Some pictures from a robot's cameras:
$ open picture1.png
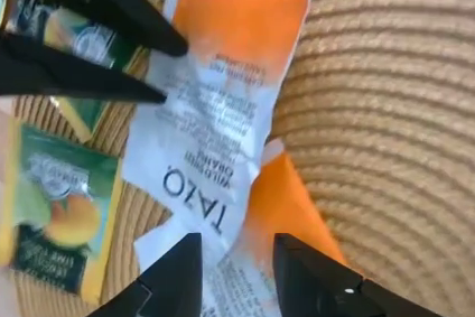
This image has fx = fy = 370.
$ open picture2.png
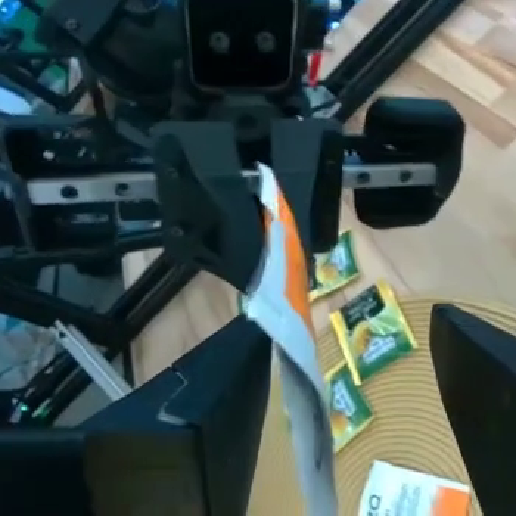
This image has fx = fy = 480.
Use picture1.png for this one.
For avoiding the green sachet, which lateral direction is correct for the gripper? Right
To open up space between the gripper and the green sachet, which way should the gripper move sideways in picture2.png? Left
